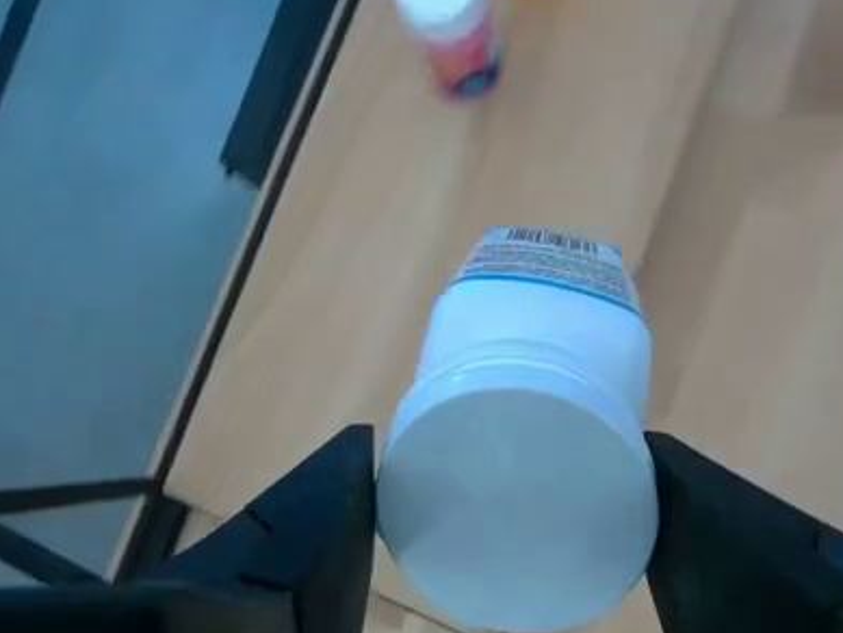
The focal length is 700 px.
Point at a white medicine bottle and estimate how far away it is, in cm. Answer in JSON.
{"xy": [519, 436], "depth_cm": 9.1}
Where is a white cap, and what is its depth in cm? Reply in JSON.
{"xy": [449, 16], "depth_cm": 31.0}
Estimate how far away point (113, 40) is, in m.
1.537
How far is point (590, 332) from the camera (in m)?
0.107
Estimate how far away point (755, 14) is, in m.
0.405
